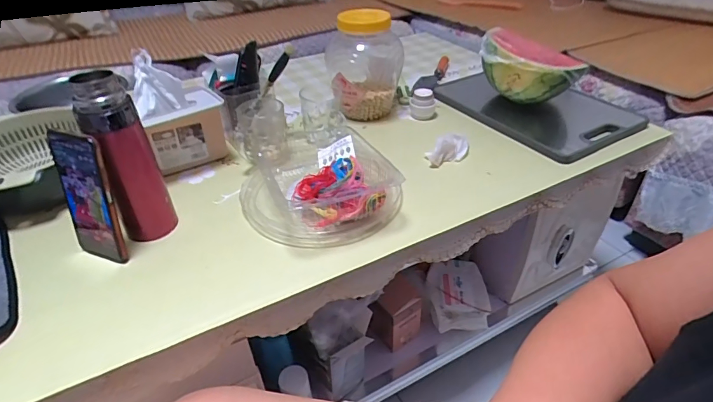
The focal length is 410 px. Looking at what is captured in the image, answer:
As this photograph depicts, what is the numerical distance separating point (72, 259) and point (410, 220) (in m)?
0.448

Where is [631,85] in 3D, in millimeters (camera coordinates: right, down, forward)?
(820, -344, 1238)

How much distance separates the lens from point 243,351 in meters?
0.572

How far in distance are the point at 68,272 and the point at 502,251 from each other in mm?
794

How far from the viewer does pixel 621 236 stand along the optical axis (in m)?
1.326

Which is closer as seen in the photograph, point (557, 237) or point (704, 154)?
point (557, 237)

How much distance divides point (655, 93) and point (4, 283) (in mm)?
1493

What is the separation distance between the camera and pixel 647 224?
1111 millimetres

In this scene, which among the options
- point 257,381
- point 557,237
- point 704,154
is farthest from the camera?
point 704,154

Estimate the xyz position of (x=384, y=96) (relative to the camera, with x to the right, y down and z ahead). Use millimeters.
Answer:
(54, -204, 809)

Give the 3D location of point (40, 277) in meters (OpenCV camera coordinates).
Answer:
(-0.393, 0.095, 0.517)

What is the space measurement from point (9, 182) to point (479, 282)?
840 mm

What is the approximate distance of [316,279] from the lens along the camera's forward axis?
19.49 inches

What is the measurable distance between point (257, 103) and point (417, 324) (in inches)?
20.37

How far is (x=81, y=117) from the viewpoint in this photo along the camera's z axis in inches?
18.23

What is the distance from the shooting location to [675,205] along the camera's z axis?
1027 mm

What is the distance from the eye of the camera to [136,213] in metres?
0.545

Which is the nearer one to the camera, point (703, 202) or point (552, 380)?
point (552, 380)

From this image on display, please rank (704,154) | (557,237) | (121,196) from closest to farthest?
(121,196) → (557,237) → (704,154)

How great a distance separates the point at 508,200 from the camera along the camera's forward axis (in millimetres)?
615

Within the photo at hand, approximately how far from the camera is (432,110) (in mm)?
835

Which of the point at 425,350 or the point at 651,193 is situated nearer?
the point at 425,350

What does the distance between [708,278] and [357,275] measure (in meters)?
0.345
